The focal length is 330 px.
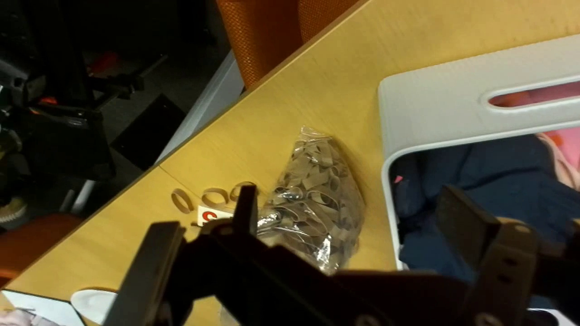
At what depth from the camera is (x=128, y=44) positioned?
1185 millimetres

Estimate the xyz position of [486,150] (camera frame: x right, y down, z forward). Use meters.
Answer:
(0.199, -0.013, 0.335)

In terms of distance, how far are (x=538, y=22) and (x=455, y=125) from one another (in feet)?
0.551

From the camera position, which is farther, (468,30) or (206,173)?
(206,173)

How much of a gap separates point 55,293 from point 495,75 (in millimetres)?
1077

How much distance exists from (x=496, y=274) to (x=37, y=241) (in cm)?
147.5

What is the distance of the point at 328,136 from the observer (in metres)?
0.454

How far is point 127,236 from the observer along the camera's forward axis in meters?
0.677

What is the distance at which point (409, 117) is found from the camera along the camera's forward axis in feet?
0.996

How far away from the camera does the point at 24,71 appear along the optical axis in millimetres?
415

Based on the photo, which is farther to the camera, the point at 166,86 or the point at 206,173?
the point at 166,86

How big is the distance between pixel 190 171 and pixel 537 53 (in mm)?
465

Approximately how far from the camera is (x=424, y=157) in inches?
14.03

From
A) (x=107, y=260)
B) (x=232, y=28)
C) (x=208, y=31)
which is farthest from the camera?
(x=208, y=31)

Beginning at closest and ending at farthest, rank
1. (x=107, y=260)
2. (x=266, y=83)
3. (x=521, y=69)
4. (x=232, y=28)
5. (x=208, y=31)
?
(x=521, y=69), (x=266, y=83), (x=232, y=28), (x=107, y=260), (x=208, y=31)

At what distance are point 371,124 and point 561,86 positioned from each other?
0.641ft

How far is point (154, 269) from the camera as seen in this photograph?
0.090 metres

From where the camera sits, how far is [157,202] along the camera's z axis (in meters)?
0.595

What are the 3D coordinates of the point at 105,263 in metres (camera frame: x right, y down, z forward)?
(-0.417, 0.228, 0.755)

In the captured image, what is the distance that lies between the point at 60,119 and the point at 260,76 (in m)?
0.293

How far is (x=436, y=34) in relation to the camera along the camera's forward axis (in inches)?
13.81

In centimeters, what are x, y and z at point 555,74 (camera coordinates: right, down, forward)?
(22.0, -7.4, 27.5)

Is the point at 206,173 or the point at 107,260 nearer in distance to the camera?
the point at 206,173
